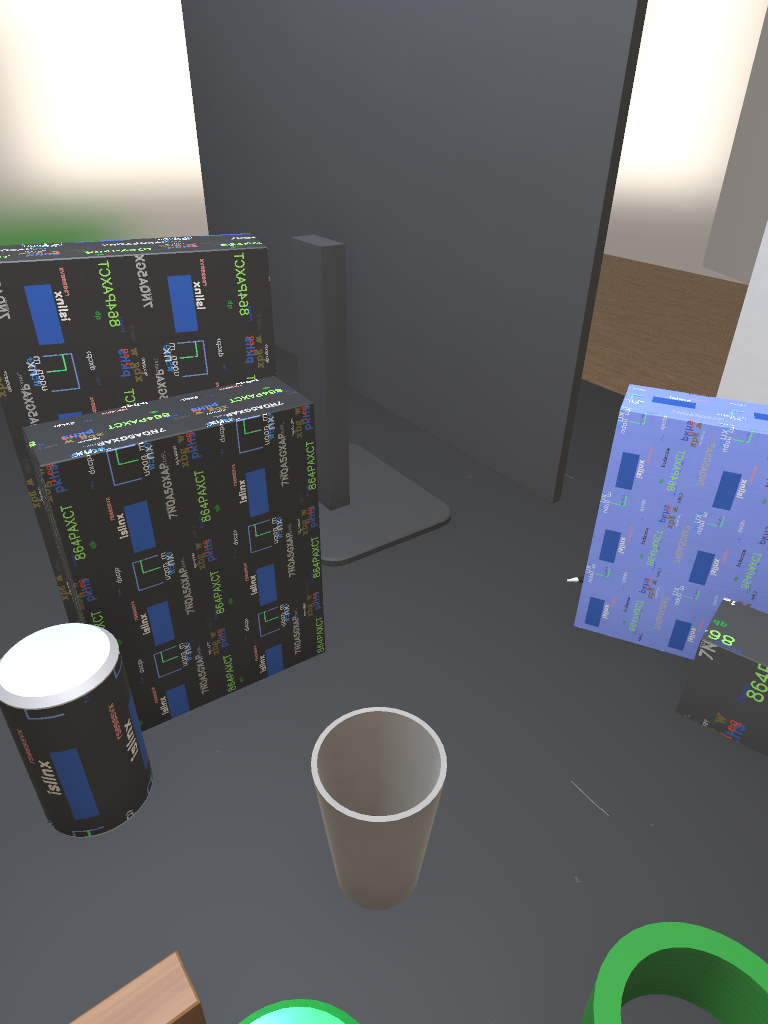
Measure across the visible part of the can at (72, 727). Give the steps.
Real size: about 13.1 cm
Edge pixels: (46, 628), (101, 833)
Apparent size = sqrt((101 - 46)^2 + (833 - 628)^2) = 212 px
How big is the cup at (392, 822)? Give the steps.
Real size: about 10.9 cm
Edge pixels: (365, 708), (410, 893)
Apparent size = sqrt((410 - 365)^2 + (893 - 708)^2) = 190 px
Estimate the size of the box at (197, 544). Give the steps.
Real size: about 16.8 cm
Edge pixels: (68, 583), (318, 508)
Apparent size = sqrt((318 - 68)^2 + (583 - 508)^2) = 261 px
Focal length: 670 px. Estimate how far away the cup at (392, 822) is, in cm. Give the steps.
Depth = focal length * real size / apparent size = 670 * 10.9 / 190 = 38.4 cm
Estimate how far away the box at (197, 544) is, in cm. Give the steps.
Depth = focal length * real size / apparent size = 670 * 16.8 / 261 = 43.1 cm
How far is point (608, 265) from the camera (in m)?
4.950
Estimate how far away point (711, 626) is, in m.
0.473
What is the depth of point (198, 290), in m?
0.479
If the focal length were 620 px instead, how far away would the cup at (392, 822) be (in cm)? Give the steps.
Depth = focal length * real size / apparent size = 620 * 10.9 / 190 = 35.6 cm
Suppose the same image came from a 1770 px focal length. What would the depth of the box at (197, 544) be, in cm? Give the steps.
Depth = focal length * real size / apparent size = 1770 * 16.8 / 261 = 113.9 cm
